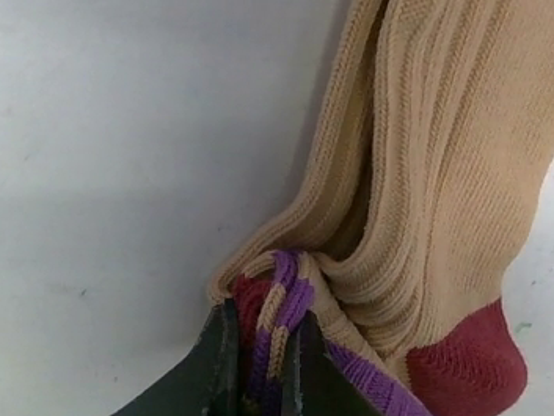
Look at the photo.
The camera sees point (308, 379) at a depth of 9.5 cm.
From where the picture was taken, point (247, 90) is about 13.6 cm away.
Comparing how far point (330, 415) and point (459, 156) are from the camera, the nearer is point (330, 415).
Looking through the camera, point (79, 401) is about 15.5 cm away.
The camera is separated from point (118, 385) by 15.8 cm.
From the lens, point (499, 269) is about 17.4 cm away.
